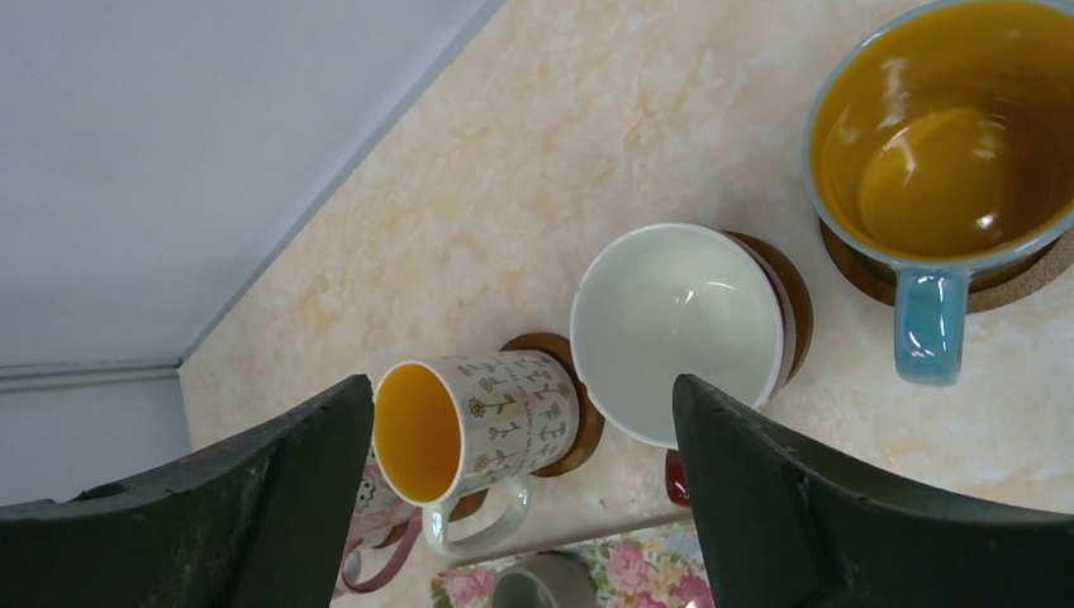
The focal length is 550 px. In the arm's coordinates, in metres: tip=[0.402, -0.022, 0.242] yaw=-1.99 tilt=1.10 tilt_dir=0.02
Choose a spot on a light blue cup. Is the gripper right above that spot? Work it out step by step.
Light blue cup: at (937, 155)
Going straight down, the gripper lands at: (759, 366)
Offset right in the image ≈ 0.086 m
Offset up in the image ≈ 0.103 m
Image right, in the arm's axes = (cos(yaw), sin(yaw)) = (cos(-1.99), sin(-1.99)) = (-0.407, -0.913)
Image up, in the arm's axes = (-sin(yaw), cos(yaw)) = (0.913, -0.407)
Move = offset right × image right + offset up × image up = 0.086 × (-0.407, -0.913) + 0.103 × (0.913, -0.407) = (0.059, -0.120) m
Goal = tip + move = (0.402, -0.022) + (0.059, -0.120) = (0.461, -0.142) m
Length of the move = √(0.059² + (-0.120)²) = 0.134 m
Lined up (within 0.02 m)? 0.134 ≥ 0.02, so no
